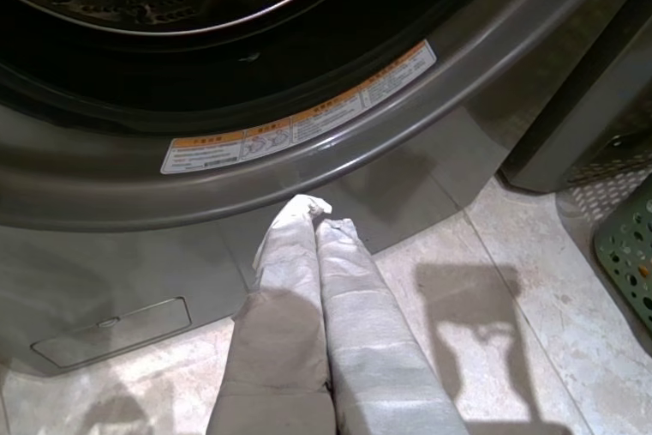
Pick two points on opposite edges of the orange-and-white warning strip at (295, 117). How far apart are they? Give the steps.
Physical span ≈ 24.6 cm
Edge pixels: (161, 171), (434, 63)
Span in pixels = √((434 − 161)² + (171 − 63)²) = 294 px
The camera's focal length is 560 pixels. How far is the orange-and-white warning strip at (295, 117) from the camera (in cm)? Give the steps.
Depth = focal length × physical span ÷ span in pixels = 560 × 24.6 ÷ 294 = 46.9 cm
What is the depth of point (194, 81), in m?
0.418
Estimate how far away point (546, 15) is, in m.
0.438
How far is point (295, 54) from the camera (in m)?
0.443
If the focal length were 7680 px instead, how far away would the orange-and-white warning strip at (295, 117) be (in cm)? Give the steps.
Depth = focal length × physical span ÷ span in pixels = 7680 × 24.6 ÷ 294 = 642.6 cm
